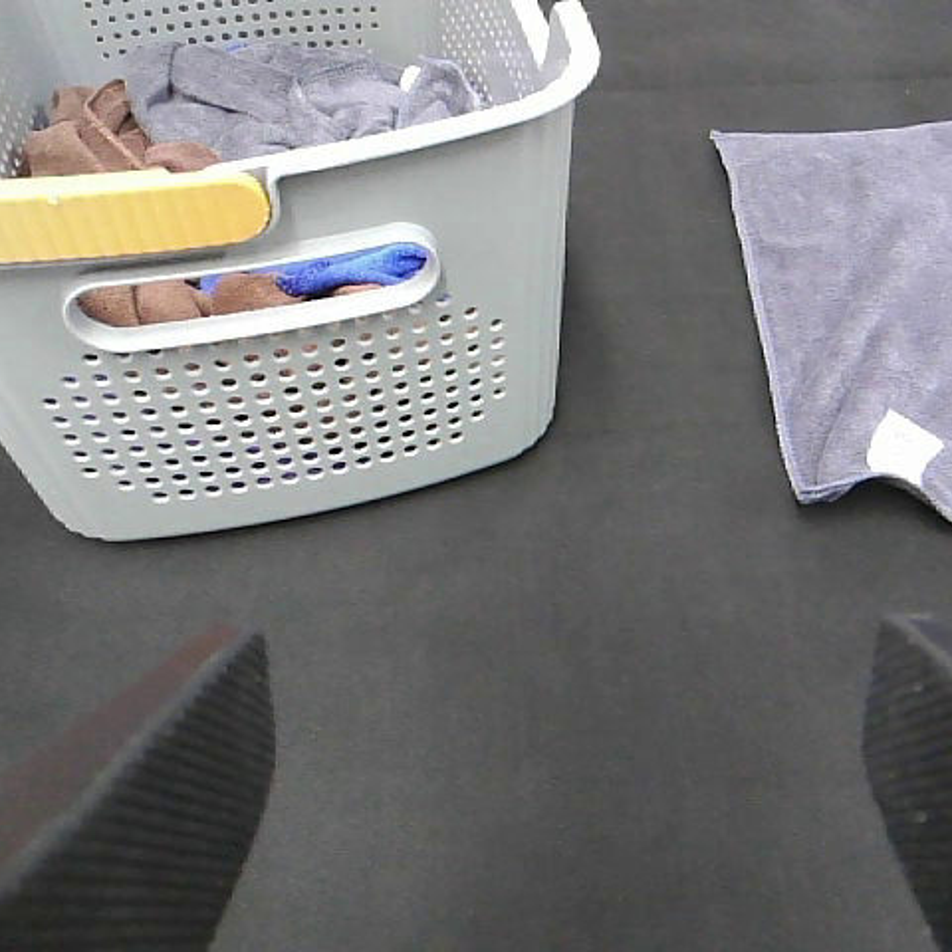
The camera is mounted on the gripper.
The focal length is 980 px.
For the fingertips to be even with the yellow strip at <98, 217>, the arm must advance 19.0 centimetres.
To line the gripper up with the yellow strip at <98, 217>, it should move 13.3 centimetres to the left and 2.9 centimetres up.
